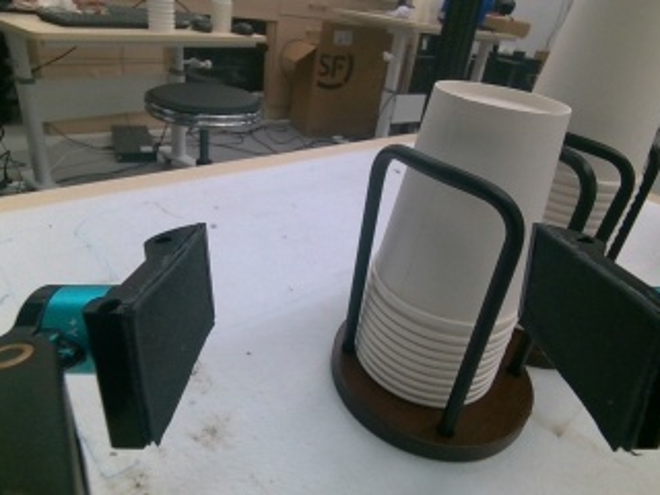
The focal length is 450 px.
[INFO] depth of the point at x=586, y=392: 3.3 inches
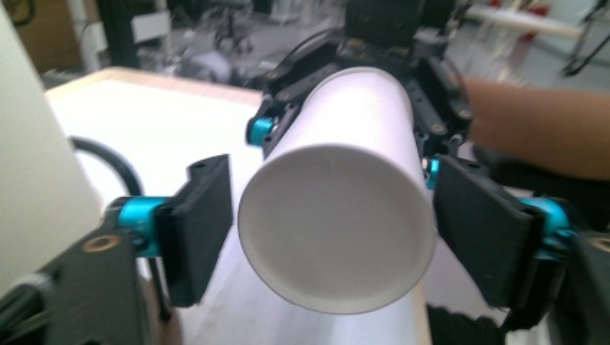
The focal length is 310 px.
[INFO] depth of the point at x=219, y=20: 132.4 inches
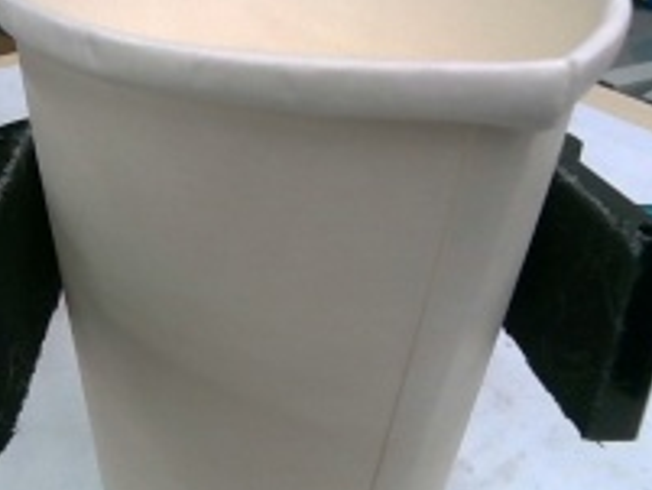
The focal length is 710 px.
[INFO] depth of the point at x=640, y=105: 19.9 inches
